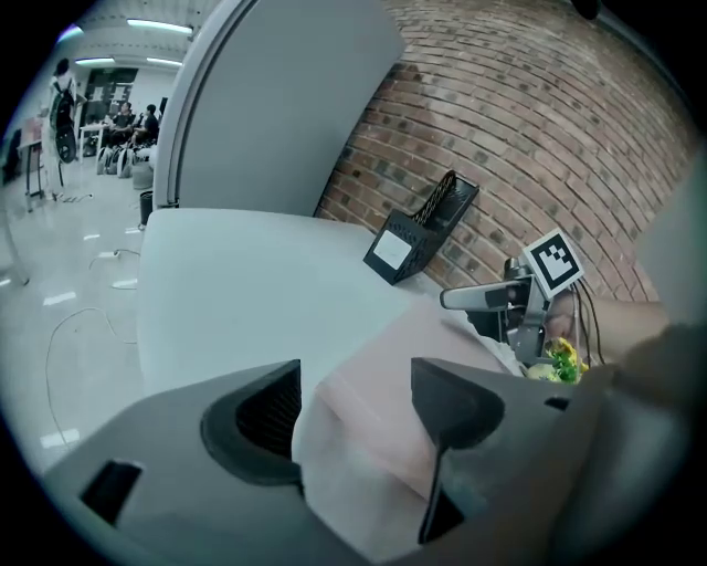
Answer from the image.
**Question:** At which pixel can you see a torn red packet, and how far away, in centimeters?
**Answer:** Not visible

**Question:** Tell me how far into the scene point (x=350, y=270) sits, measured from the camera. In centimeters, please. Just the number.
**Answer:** 30.5

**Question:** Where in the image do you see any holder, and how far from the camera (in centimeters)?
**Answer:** (x=420, y=233), 27.8 cm

